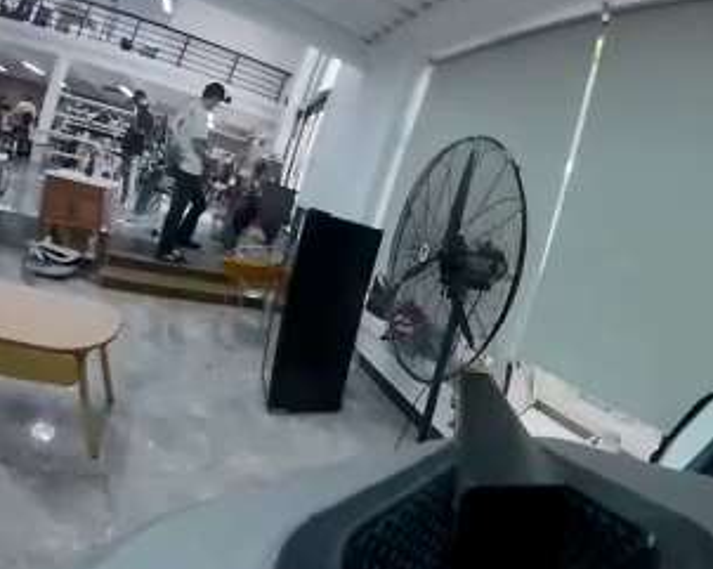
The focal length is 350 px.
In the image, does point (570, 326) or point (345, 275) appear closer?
point (570, 326)

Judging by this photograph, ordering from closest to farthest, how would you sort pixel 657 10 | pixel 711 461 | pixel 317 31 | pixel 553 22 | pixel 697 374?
pixel 711 461 < pixel 697 374 < pixel 657 10 < pixel 553 22 < pixel 317 31

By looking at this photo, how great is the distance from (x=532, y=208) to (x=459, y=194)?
33.48 inches

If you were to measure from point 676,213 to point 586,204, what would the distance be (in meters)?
0.428

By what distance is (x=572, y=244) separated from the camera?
138.3cm

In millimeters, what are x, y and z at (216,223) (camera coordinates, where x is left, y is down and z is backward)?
(1775, -736, -4584)

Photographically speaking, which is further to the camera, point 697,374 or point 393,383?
point 393,383

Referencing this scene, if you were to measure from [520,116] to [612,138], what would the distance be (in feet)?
2.225

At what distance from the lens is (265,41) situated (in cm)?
544.0

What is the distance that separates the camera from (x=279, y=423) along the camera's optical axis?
1833mm

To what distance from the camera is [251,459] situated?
5.038 ft

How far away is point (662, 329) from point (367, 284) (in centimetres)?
138.2

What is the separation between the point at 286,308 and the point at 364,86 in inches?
112.72

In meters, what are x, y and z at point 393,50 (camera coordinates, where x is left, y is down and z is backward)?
(-0.225, -2.280, -3.116)

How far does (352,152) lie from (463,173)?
2.629 meters

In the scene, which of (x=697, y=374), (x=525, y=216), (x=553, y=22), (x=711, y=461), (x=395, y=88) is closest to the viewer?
(x=711, y=461)

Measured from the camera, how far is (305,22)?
3.160 m

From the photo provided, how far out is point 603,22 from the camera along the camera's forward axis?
1.286m

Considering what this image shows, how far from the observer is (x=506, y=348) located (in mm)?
1659

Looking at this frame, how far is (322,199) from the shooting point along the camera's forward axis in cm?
395.9

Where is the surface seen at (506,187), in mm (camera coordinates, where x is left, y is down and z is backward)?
(-369, -250, -823)

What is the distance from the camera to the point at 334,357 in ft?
6.308

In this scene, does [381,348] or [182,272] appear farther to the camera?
[182,272]
